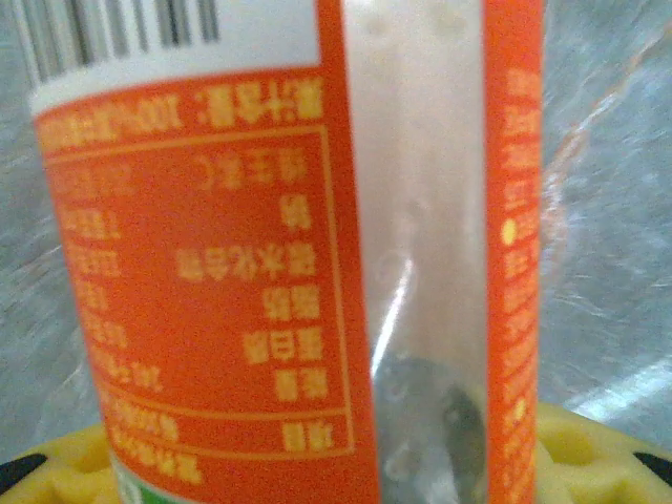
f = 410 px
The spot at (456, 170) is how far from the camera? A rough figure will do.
approximately 0.05 m

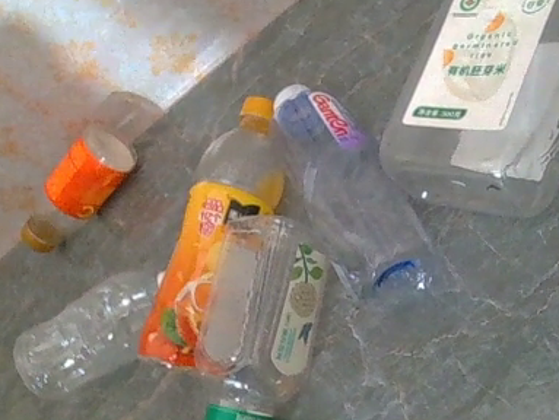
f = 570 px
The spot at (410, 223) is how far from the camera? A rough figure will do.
approximately 0.30 m

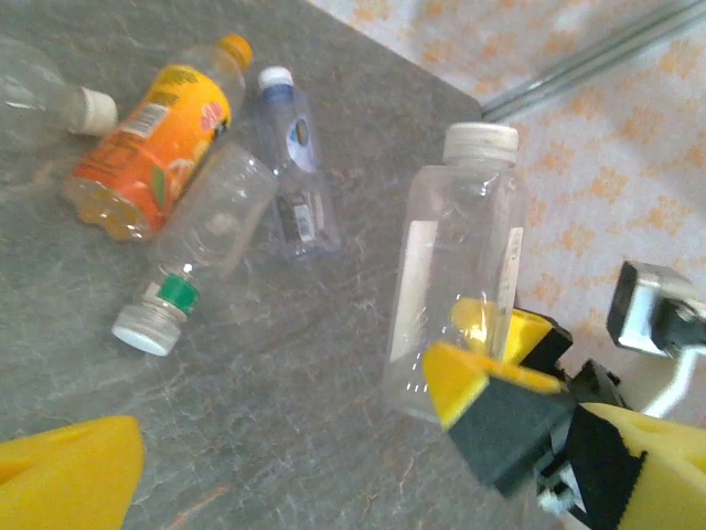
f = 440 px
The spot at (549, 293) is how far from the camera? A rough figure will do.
approximately 0.72 m

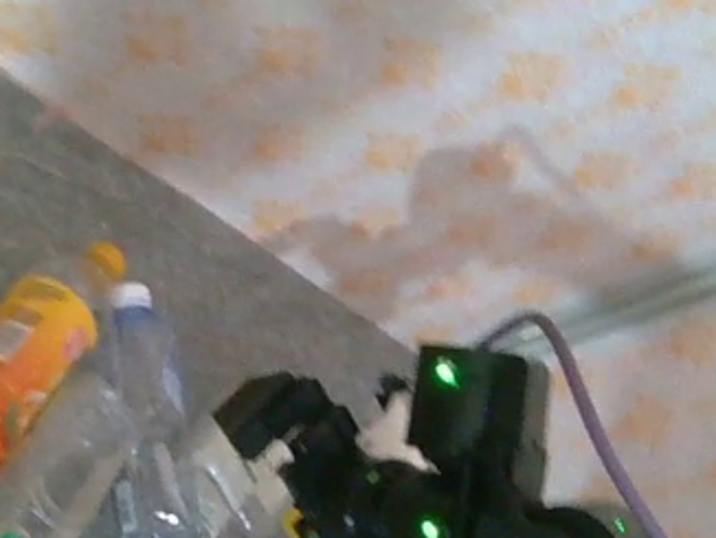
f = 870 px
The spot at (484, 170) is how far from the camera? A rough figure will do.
approximately 0.79 m

